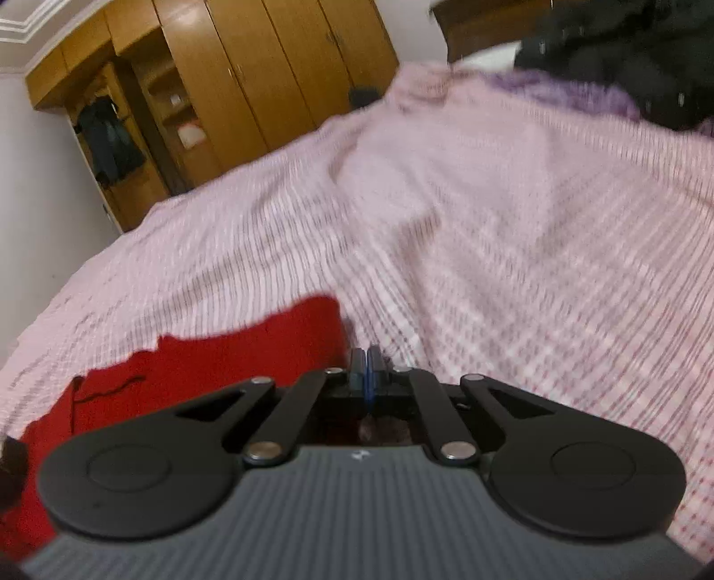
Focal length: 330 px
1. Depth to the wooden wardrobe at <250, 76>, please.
Along the camera's viewing axis, the wooden wardrobe at <250, 76> is 204.9 cm out.
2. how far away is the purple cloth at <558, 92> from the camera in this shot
The camera sees the purple cloth at <558, 92> at a depth of 40.4 cm.
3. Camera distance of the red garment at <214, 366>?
Looking through the camera, the red garment at <214, 366> is about 20.5 cm away.
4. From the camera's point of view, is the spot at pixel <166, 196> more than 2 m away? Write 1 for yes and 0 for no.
1
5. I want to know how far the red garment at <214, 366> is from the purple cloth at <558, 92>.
The red garment at <214, 366> and the purple cloth at <558, 92> sit about 58.3 cm from each other.
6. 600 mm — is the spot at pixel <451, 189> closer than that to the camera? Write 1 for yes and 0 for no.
1
